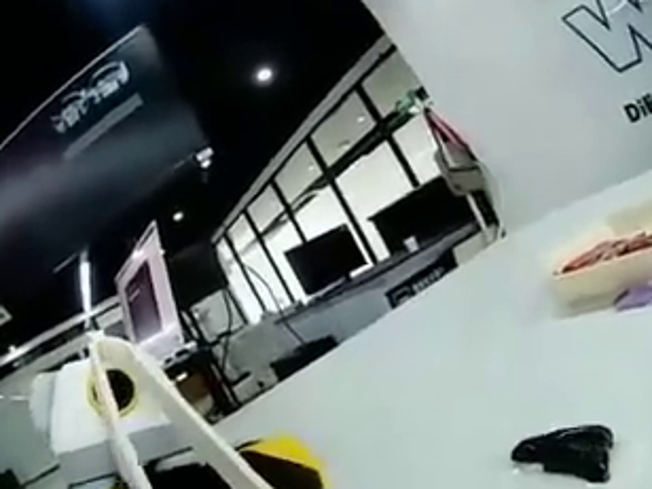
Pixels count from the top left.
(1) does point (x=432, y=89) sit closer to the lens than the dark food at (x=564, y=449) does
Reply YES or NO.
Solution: NO
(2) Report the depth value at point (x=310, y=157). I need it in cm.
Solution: About 467.8 cm
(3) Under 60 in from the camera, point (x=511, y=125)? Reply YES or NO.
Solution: NO
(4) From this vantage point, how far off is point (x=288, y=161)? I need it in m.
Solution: About 4.882 m
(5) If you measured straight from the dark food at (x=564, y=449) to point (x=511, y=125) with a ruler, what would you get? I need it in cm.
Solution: About 275.8 cm
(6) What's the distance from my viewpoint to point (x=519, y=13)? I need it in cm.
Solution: About 227.2 cm
